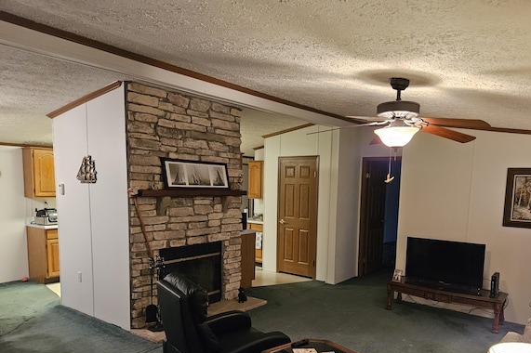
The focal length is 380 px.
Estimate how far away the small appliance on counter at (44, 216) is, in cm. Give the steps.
Opposite edges: (31, 222), (57, 222)
Physical size ≈ 40.6 cm
Size in pixels = 57 - 31 = 26 px
Distance = focal length · physical size / size in pixels = 380 · 40.6 / 26 = 593.4 cm
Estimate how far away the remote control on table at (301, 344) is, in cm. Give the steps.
Opposite edges: (291, 346), (309, 341)
Physical size ≈ 12.5 cm
Size in pixels = √((309 - 291)² + (346 - 341)²) = 19 px
Distance = focal length · physical size / size in pixels = 380 · 12.5 / 19 = 250.0 cm
